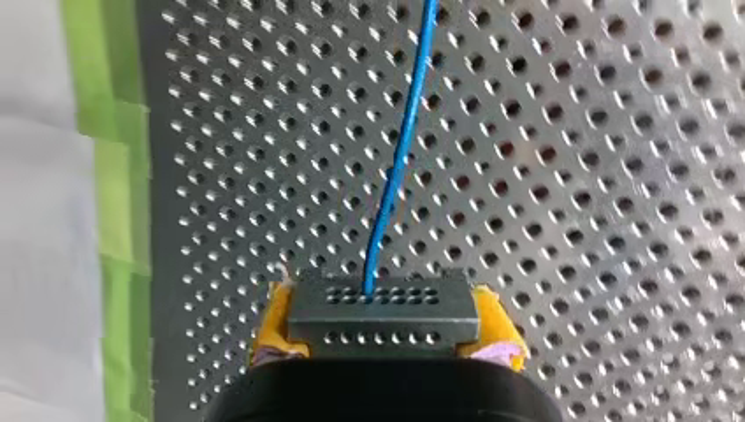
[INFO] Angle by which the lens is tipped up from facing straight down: 23°
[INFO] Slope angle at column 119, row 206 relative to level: 1°
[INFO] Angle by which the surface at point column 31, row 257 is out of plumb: 85°
